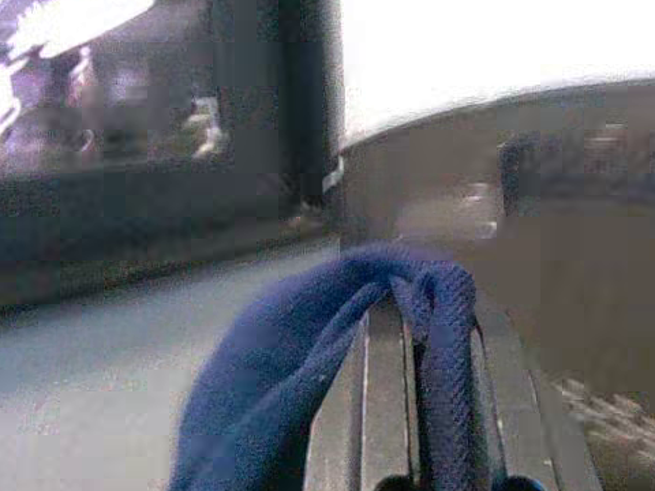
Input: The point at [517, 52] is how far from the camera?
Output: Approx. 41.7 centimeters
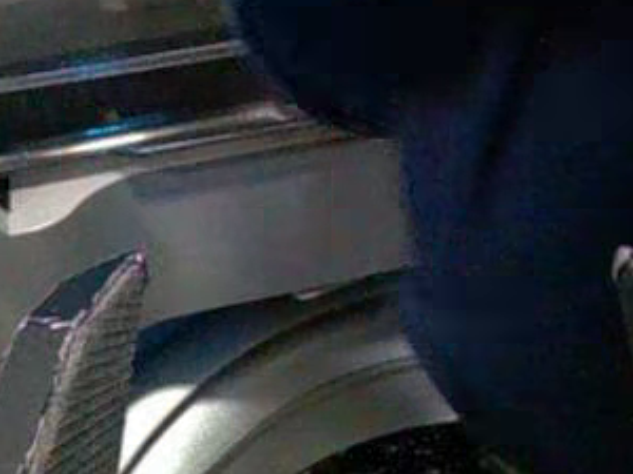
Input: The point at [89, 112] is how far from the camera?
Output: Approx. 30.3 centimeters
